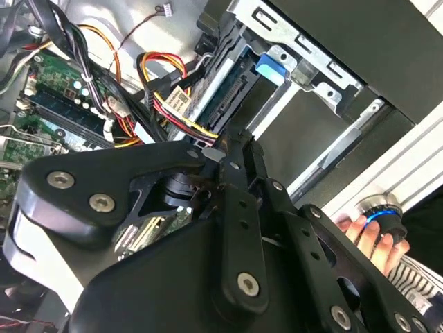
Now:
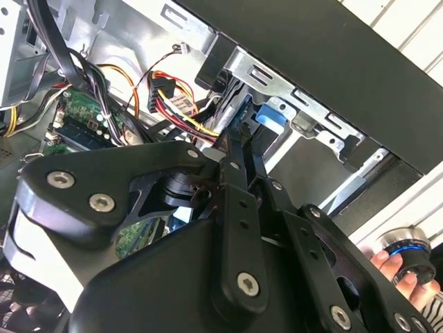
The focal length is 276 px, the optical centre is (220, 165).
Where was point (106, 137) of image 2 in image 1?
[85, 106]
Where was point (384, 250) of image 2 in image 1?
[361, 215]
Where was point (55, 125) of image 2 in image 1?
[26, 93]
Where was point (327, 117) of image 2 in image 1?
[329, 66]
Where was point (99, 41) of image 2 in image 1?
[74, 0]
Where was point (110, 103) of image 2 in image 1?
[91, 66]
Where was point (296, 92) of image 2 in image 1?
[300, 38]
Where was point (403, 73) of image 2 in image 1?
[405, 18]
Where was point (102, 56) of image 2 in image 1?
[77, 17]
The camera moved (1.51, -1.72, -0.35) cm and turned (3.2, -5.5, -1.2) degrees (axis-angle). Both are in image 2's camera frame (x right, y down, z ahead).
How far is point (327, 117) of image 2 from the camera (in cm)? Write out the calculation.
In image 1: (329, 66)
Lens distortion: small
With the camera's turn undone = (329, 66) rotated by (-3.2, 5.5, 1.2) degrees = (361, 82)
Shift in y = 82 − 117 = -35 px
Pixels from centre = 82 − 165 = -83 px
Depth = (focal length × move down − pixels from centre × move ahead) / shift = (276 × (-1.72) − (-83) × (-0.35)) / (-35) = (-474.72 − 29.05) / (-35) = -503.77 / (-35) = 14.4 cm
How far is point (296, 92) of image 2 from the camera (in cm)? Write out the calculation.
In image 1: (300, 38)
Lens distortion: small
With the camera's turn undone = (300, 38) rotated by (-3.2, 5.5, 1.2) degrees = (330, 54)
Shift in y = 54 − 92 = -38 px
Pixels from centre = 54 − 165 = -111 px
Depth = (focal length × move down − pixels from centre × move ahead) / shift = (276 × (-1.72) − (-111) × (-0.35)) / (-38) = (-474.72 − 38.85) / (-38) = -513.57 / (-38) = 13.5 cm
